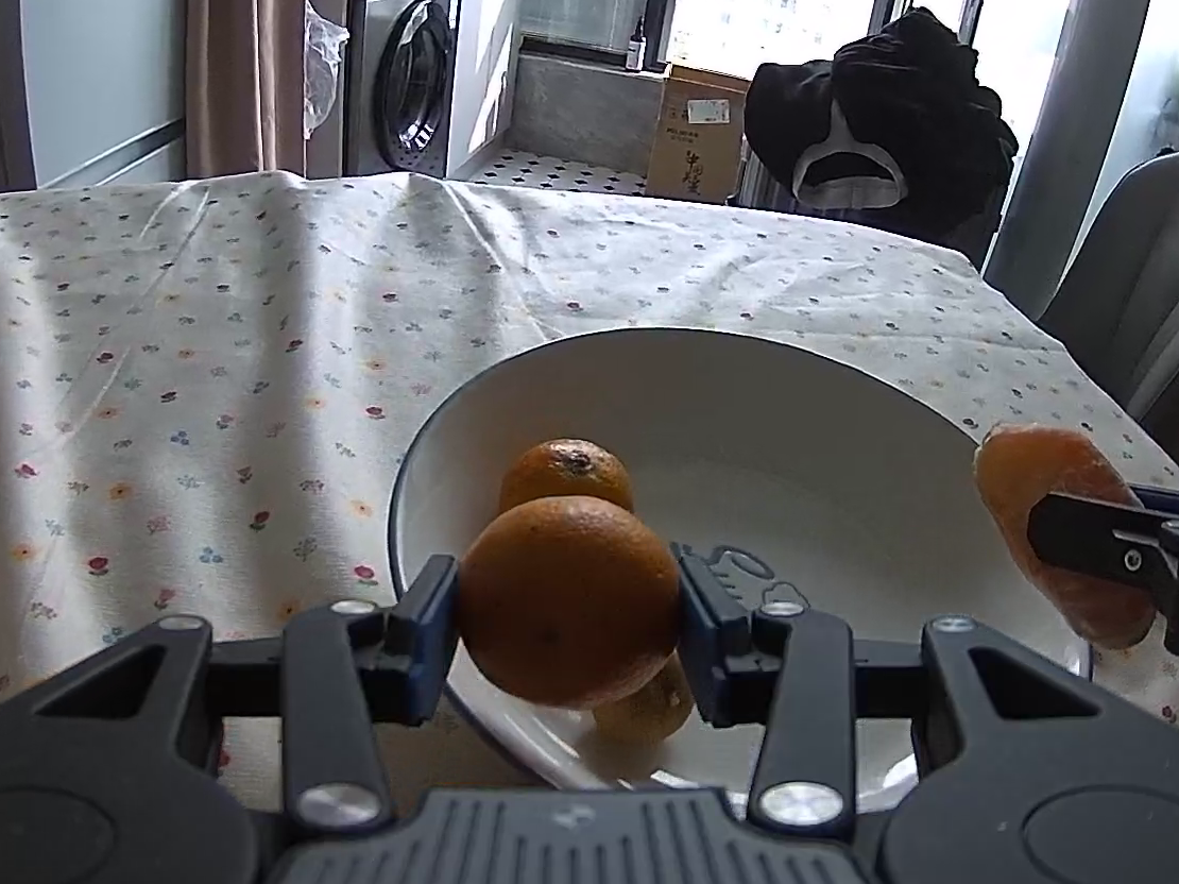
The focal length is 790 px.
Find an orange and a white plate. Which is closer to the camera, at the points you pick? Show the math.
Orange: at (569, 590), depth ≈ 12.5 cm
White plate: at (765, 451), depth ≈ 28.0 cm
Compare the depths: 12.5 < 28.0
Closer: orange
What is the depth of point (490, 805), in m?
0.059
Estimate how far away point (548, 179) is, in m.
2.564
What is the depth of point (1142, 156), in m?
1.042
